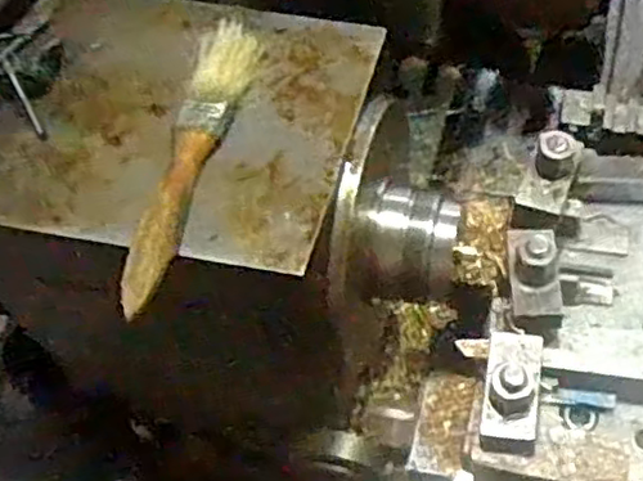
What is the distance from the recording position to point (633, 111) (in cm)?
52.7

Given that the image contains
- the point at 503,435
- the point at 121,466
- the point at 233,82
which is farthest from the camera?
the point at 121,466

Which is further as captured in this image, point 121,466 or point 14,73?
point 121,466

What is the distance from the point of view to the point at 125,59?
16.78 inches

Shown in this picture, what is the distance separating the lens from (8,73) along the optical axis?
0.408m

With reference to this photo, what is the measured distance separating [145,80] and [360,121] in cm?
10.7

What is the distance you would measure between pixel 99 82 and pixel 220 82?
6.0 cm

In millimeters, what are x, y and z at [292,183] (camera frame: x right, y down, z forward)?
(-11, -25, 369)

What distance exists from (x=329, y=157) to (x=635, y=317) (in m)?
0.189

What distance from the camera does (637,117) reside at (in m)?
0.521

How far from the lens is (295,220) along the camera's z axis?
0.356 meters

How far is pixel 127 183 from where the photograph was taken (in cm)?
37.6

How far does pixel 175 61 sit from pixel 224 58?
3.1 centimetres

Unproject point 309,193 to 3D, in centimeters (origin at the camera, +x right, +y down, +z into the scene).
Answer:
(-0.4, -2.0, 36.4)

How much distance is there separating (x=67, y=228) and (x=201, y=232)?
0.055 metres

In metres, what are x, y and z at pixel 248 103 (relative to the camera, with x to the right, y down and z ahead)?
(-0.032, -0.064, 0.400)

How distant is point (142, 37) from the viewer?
1.424 ft

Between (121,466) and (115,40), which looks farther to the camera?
(121,466)

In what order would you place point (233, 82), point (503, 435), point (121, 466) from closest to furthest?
point (503, 435) → point (233, 82) → point (121, 466)

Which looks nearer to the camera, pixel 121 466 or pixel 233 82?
pixel 233 82

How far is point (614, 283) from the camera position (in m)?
0.429

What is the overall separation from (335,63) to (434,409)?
0.199 metres

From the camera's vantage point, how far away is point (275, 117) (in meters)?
0.393
